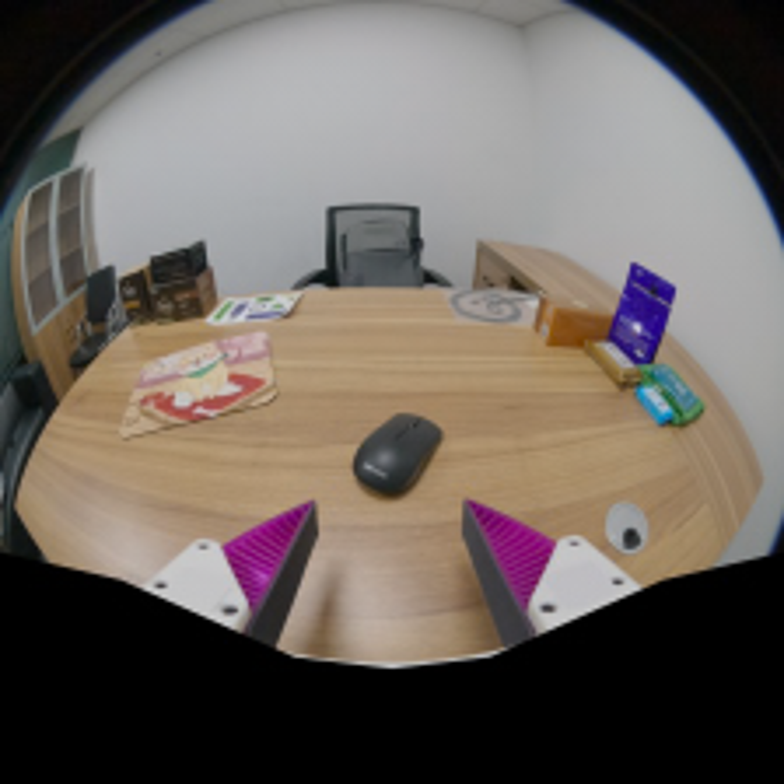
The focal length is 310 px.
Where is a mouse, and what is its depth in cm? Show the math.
Position in the image: (393, 456)
Opposite edges: (367, 435), (421, 467)
Size in pixels = √((421 - 367)² + (467 - 435)²) = 63 px
Physical size ≈ 6.0 cm
Depth = focal length × physical size / size in pixels = 310 × 6.0 / 63 = 29.5 cm
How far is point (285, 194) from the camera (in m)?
1.39
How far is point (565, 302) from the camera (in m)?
0.49
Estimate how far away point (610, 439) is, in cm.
32.8
